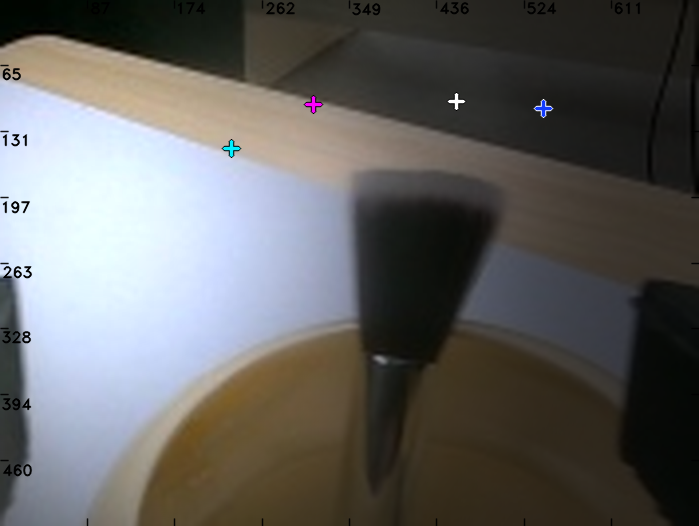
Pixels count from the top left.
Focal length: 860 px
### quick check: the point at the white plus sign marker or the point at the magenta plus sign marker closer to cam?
point at the magenta plus sign marker

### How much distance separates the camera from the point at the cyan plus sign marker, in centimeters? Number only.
46

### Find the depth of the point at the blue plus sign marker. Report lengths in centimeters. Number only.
172

